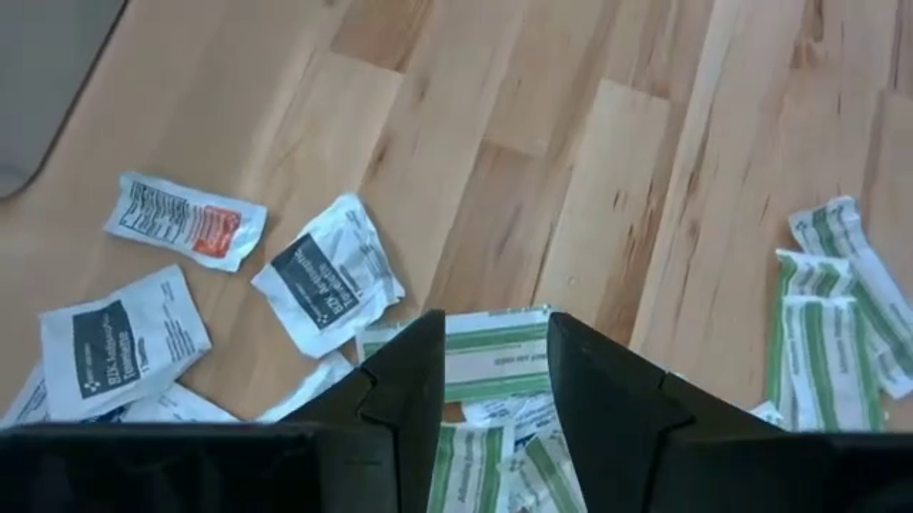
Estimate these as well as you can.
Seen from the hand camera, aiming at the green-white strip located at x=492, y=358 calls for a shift down.
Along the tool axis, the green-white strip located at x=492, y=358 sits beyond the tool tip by 6.9cm.
